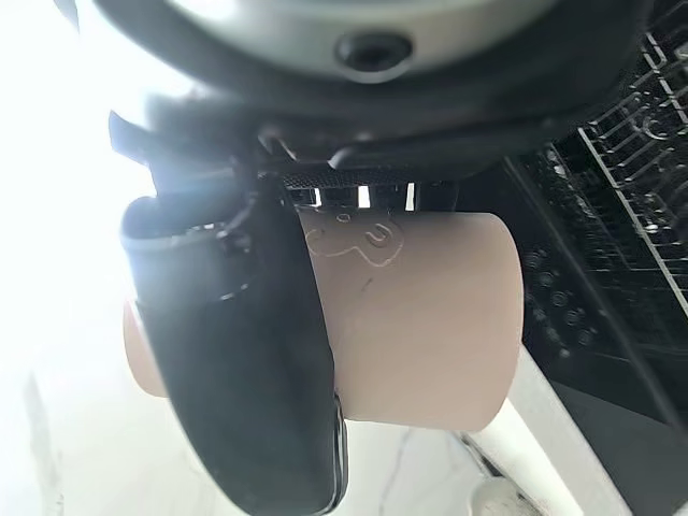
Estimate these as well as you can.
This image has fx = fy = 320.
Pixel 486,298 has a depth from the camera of 3.6 inches.
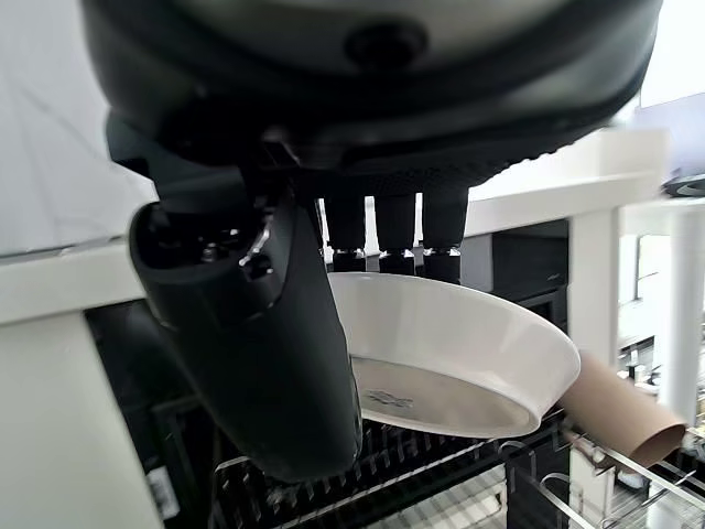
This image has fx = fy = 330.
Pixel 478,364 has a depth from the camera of 4.3 inches.
